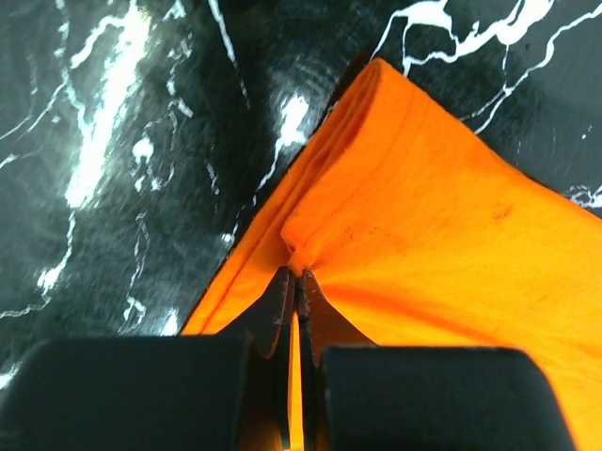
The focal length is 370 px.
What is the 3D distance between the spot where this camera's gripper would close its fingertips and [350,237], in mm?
27

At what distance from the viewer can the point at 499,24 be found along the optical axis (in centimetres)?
11.8

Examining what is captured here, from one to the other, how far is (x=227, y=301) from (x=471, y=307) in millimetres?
119

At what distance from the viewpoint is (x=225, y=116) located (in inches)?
4.57

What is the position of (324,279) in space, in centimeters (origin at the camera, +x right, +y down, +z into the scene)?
(0.9, 2.1, 14.9)

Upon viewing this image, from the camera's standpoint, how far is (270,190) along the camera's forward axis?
13.5cm

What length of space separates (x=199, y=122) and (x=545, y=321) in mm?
210

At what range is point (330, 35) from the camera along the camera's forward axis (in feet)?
0.357

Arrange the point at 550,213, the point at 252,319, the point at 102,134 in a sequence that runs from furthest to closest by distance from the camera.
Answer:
the point at 550,213, the point at 102,134, the point at 252,319

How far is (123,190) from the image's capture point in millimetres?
123

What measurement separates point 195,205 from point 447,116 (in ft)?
0.311

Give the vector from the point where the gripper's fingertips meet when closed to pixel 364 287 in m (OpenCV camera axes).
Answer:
(0.029, 0.006, 0.008)

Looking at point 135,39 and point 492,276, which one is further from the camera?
point 492,276

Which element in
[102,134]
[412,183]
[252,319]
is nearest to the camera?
[252,319]

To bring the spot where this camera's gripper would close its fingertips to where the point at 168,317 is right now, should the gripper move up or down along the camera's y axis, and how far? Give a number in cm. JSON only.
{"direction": "down", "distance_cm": 1.9}

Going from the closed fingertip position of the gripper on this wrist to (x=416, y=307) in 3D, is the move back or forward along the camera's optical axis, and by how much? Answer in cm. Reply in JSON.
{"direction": "forward", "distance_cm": 2.4}

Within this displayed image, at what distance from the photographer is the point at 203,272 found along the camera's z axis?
0.150 meters

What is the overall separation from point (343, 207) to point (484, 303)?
10.0 centimetres

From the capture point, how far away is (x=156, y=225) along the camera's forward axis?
0.133 meters

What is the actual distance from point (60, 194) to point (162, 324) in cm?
7.0

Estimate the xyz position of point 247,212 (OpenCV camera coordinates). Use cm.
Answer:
(-2.1, -0.6, 13.8)

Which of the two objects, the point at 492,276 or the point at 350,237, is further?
the point at 492,276

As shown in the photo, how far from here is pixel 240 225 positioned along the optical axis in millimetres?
141

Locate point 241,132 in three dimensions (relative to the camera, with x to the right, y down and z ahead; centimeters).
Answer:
(-2.0, -3.2, 12.0)

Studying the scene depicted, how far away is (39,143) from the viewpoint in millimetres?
109

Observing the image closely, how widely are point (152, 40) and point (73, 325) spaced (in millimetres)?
118
